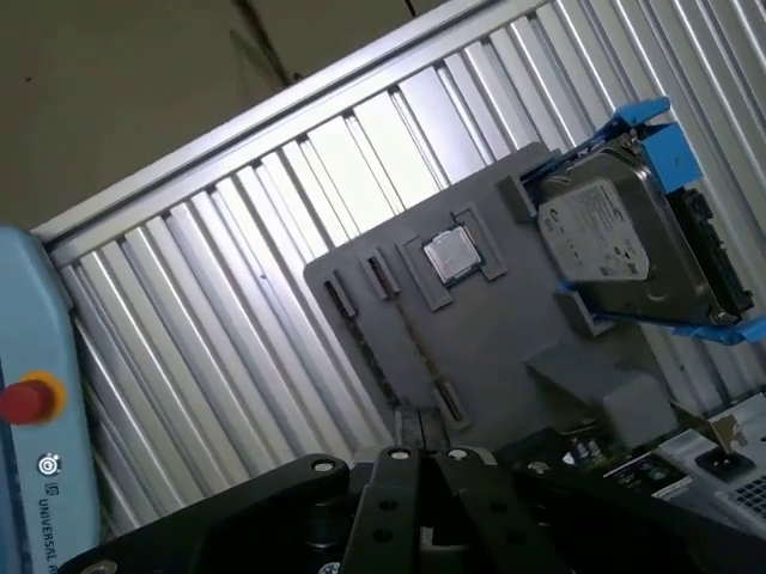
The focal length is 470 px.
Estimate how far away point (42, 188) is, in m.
1.075
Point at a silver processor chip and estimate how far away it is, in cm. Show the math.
Location: (450, 251)
Endpoints: (441, 234), (463, 275)
Apparent span = √((463 − 441)² + (275 − 234)²) = 47 px
True span ≈ 3.4 cm
Depth = focal length × true span ÷ apparent span = 470 × 3.4 ÷ 47 = 34.0 cm
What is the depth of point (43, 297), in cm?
32.9
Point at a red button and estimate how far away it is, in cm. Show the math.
Location: (28, 401)
Endpoints: (28, 380), (28, 423)
Apparent span = 423 − 380 = 43 px
True span ≈ 2.9 cm
Depth = focal length × true span ÷ apparent span = 470 × 2.9 ÷ 43 = 31.7 cm
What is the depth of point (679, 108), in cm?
35.8
